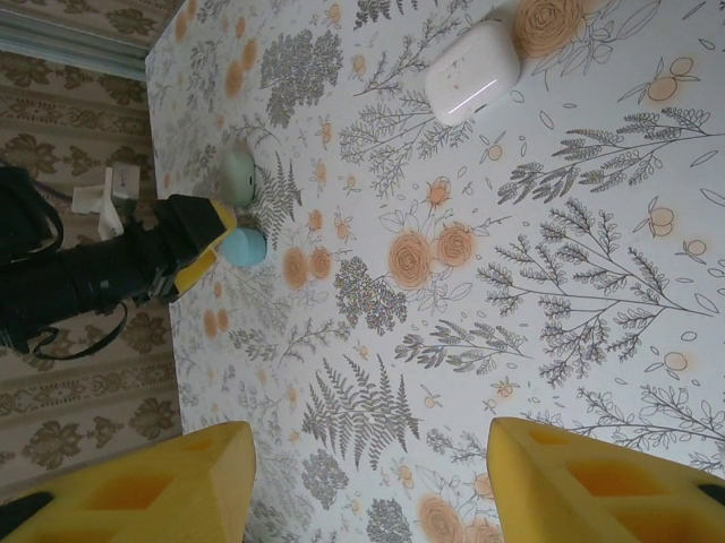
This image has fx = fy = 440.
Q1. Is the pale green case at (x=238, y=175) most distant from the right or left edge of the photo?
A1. Right.

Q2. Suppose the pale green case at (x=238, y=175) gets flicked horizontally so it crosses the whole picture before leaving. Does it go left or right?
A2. Right.

